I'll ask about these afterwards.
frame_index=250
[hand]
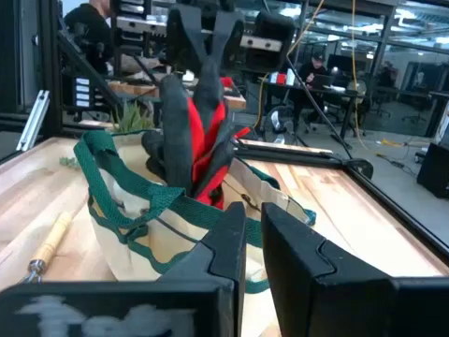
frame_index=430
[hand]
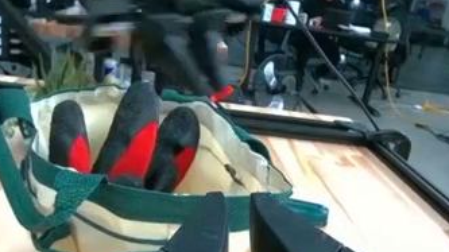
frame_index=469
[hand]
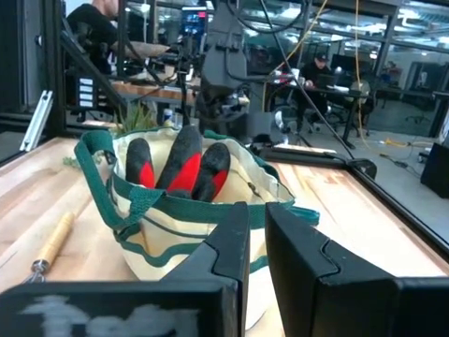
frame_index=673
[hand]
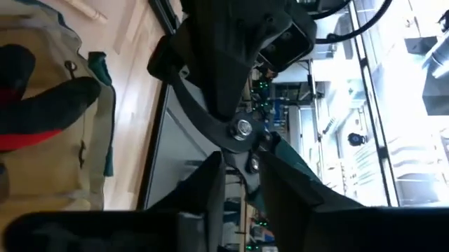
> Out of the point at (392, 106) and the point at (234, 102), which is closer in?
Between the point at (392, 106) and the point at (234, 102), the lens is nearest to the point at (234, 102).
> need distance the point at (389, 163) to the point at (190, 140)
The distance separating the point at (389, 163) and the point at (190, 140) is roughly 2.58 meters.
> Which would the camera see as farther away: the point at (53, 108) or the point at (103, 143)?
Given the point at (53, 108) and the point at (103, 143), the farther one from the lens is the point at (103, 143).
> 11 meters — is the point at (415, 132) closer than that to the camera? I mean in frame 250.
yes
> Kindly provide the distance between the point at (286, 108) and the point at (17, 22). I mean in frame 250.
Between the point at (286, 108) and the point at (17, 22), the distance is 3.12 meters.
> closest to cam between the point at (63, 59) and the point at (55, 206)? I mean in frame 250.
Looking at the point at (63, 59) and the point at (55, 206), what sits nearer the lens is the point at (55, 206).
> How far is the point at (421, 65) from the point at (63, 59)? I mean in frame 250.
distance from the point at (421, 65) to the point at (63, 59) is roughly 5.07 meters
